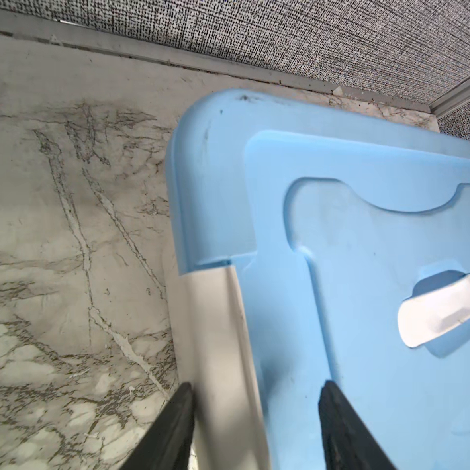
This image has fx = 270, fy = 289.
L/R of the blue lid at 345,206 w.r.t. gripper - Right
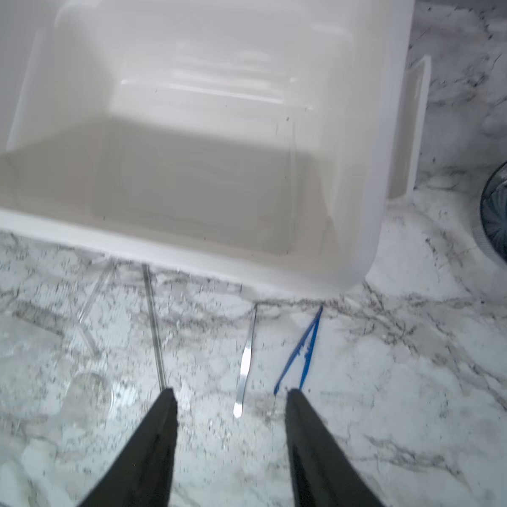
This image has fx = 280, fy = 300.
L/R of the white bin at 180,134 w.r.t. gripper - Left
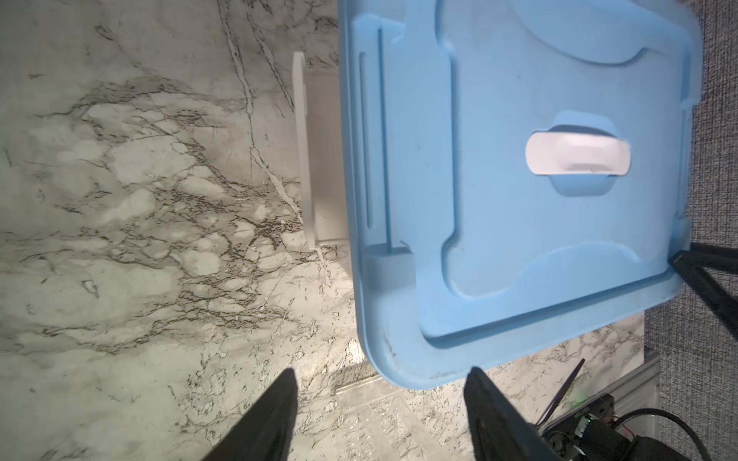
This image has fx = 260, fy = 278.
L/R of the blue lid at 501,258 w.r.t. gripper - Right
